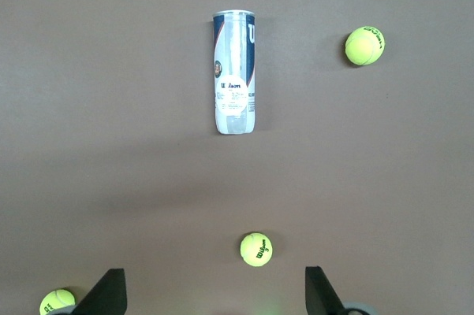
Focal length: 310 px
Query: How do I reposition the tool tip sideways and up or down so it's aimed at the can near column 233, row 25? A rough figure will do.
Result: right: 1 cm, up: 24 cm
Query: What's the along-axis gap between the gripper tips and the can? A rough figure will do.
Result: 37 cm
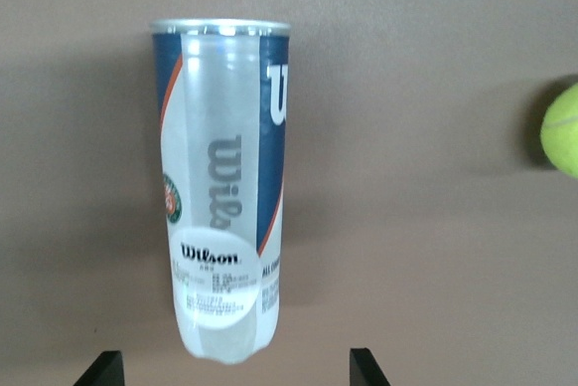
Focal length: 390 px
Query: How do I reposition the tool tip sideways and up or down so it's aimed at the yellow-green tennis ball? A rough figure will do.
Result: right: 20 cm, up: 10 cm
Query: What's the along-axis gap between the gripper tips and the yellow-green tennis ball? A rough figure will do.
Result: 9 cm
